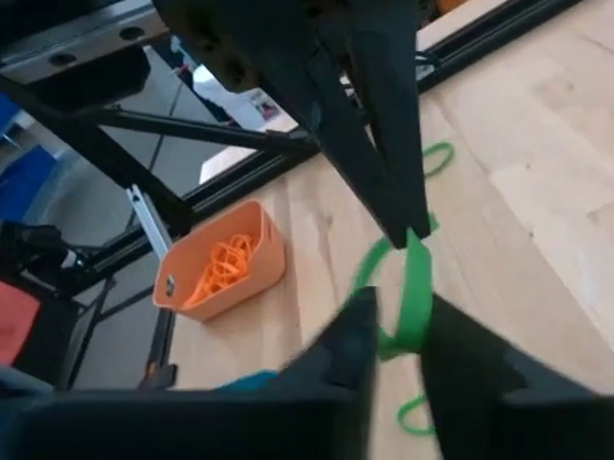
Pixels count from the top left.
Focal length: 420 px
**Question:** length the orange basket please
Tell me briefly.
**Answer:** around 16.2cm

